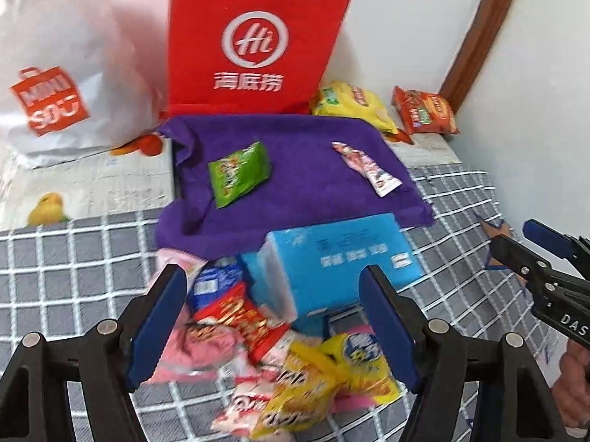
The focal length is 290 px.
**Question:** If the green packet located at column 239, row 174 should be pushed away from the pink bar, do the fingers go on its right or left side in the camera image?
**Answer:** right

**Question:** A speaker who always confuses left and right asks for 'the left one' of the green packet located at column 239, row 174 and the pink bar in this picture. Which do they actually want, the green packet located at column 239, row 174 or the pink bar?
**Answer:** the pink bar

